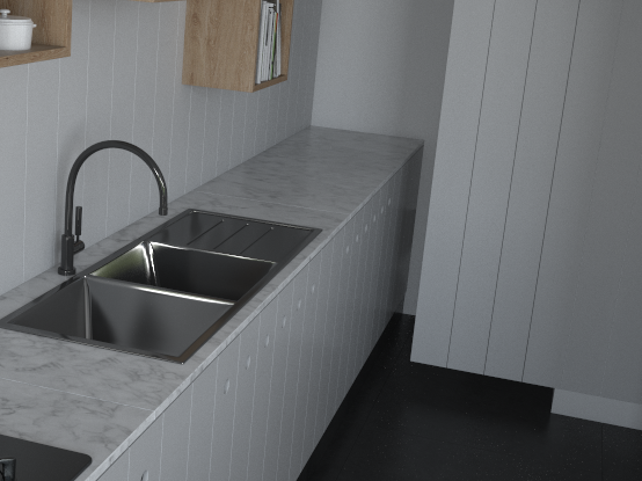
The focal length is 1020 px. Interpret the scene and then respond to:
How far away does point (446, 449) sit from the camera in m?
3.82

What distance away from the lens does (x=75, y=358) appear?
209cm

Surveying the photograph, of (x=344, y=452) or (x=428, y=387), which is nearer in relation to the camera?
(x=344, y=452)

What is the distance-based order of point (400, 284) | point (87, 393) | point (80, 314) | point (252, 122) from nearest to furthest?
point (87, 393) → point (80, 314) → point (252, 122) → point (400, 284)

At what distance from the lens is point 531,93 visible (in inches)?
155

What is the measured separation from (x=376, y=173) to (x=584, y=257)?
0.87 meters

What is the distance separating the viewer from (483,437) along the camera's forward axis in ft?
12.9

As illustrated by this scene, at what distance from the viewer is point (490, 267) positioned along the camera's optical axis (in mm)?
4135

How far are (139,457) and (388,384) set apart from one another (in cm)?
256

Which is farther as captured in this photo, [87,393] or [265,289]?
[265,289]

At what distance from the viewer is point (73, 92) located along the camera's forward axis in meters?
2.59

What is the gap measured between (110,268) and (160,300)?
26 cm

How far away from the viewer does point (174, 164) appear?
336 centimetres

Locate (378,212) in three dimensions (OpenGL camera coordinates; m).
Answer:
(0.22, 0.11, -3.98)

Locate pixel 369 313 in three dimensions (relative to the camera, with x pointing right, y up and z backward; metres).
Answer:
(0.19, -0.29, -4.14)

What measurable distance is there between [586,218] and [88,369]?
8.10 feet

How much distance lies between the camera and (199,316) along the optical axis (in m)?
2.51

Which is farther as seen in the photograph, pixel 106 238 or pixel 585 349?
pixel 585 349

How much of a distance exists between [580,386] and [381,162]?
3.96 ft

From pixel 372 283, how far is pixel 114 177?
1477 mm

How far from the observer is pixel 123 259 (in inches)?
110

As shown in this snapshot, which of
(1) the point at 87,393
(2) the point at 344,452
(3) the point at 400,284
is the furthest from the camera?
(3) the point at 400,284

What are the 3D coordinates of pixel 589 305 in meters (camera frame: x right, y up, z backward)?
(1.05, -0.25, -4.08)
